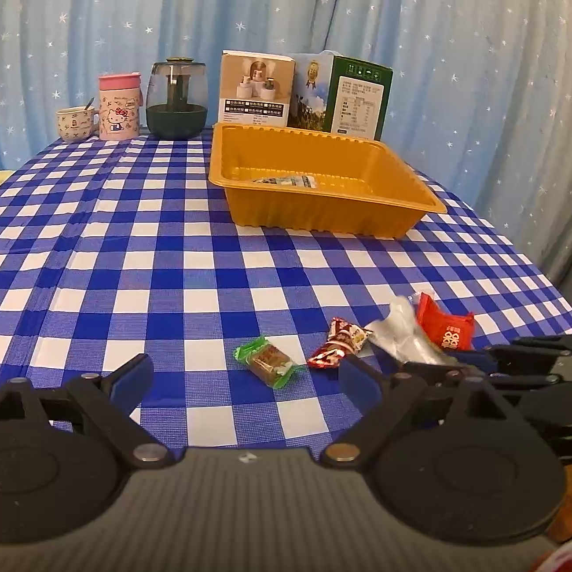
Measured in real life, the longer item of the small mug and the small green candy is the small mug.
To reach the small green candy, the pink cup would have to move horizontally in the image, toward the right.
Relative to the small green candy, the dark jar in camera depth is farther.
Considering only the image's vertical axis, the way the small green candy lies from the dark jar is down.
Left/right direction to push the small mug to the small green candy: right.
